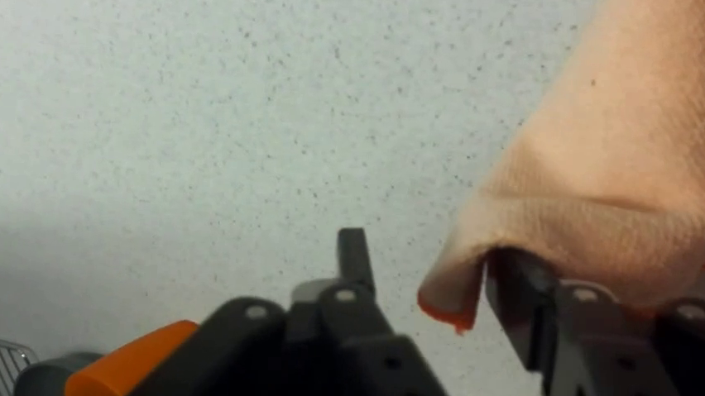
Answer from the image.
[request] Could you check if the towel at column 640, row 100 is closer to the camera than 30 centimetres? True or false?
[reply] true
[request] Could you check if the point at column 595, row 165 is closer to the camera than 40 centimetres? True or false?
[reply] true
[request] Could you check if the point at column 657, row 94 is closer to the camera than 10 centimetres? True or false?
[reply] false
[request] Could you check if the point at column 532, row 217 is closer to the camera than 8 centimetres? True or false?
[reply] false
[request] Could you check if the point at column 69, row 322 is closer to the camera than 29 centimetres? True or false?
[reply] false
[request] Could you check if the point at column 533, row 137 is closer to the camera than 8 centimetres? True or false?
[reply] false
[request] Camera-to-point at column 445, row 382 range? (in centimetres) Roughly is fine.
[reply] About 32 centimetres from the camera.
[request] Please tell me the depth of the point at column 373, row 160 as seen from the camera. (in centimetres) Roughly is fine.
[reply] Somewhere near 28 centimetres.
